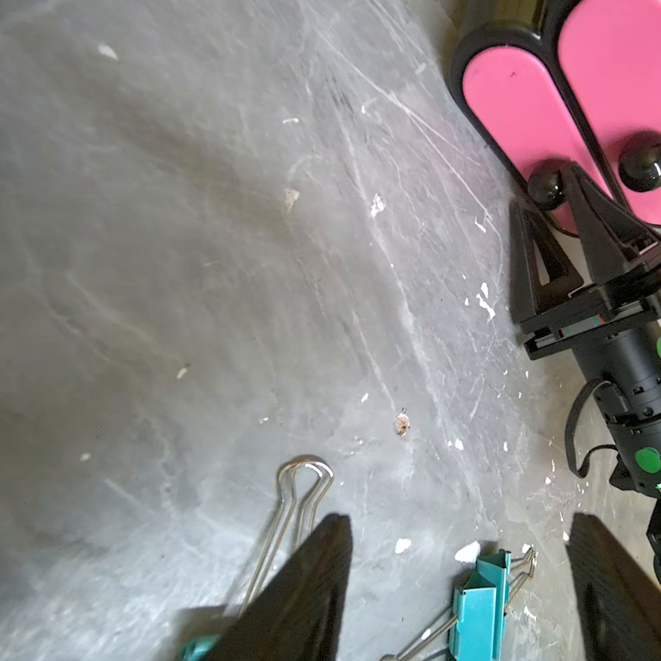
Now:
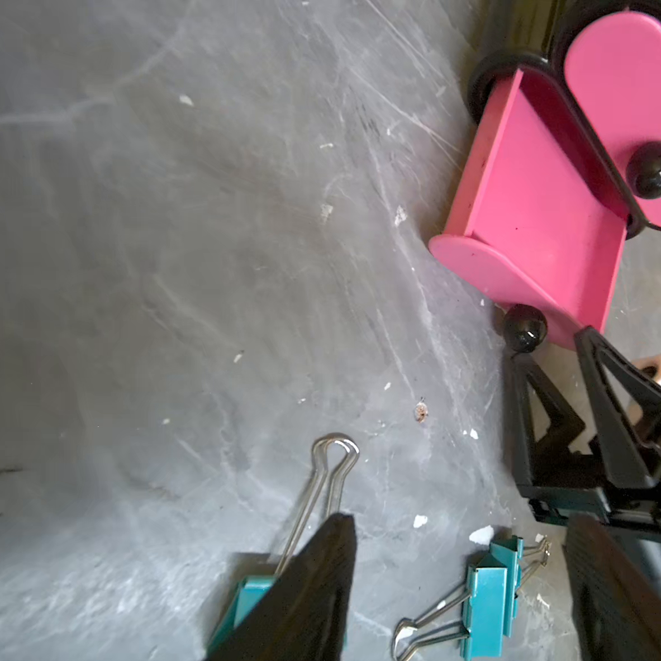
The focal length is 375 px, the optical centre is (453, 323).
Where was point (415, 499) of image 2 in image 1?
[397, 521]
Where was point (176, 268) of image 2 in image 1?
[97, 263]
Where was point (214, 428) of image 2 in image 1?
[152, 460]
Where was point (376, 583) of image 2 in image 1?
[354, 620]
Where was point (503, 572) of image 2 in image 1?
[491, 592]
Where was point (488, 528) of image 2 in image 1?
[474, 545]
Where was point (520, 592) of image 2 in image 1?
[508, 609]
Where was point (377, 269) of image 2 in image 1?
[352, 265]
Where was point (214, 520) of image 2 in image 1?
[153, 573]
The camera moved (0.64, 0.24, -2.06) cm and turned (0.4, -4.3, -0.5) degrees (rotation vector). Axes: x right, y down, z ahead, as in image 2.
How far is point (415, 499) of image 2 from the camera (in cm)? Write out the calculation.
Match in image 1: (397, 521)
Lens distortion: small, but non-square pixels can throw off triangulation
Estimated depth ≈ 21.5 cm
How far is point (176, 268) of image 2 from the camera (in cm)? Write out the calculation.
Match in image 1: (97, 263)
Lens distortion: small
With the camera's turn undone = (97, 263) rotated by (-0.4, 4.3, 0.5) degrees = (148, 267)
Parallax in x = 148 - 176 = -28 px
Pixels from centre = 148 - 453 = -305 px
Depth = (focal length * move right - pixels from centre * move ahead) / parallax = (375 * 0.64 - (-305) * (-2.06)) / (-28) = (240 - 628.3) / (-28) = -388.3 / (-28) = 13.9 cm
